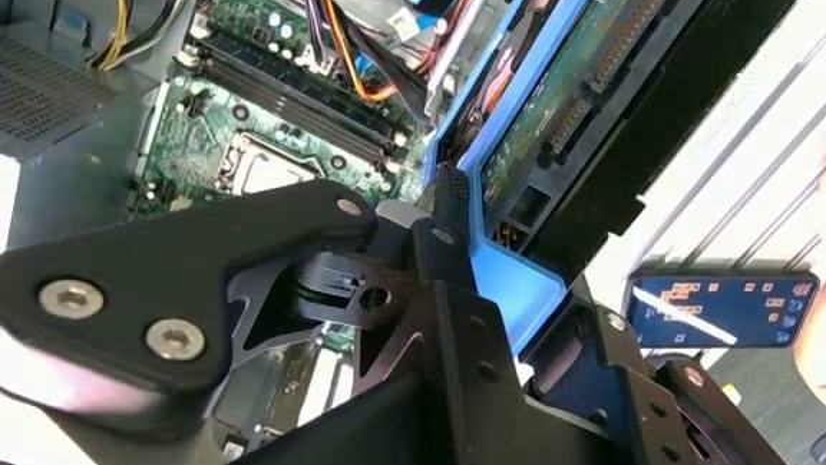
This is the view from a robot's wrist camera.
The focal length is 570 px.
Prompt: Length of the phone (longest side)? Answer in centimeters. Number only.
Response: 16.2

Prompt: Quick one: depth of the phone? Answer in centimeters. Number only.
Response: 49.2

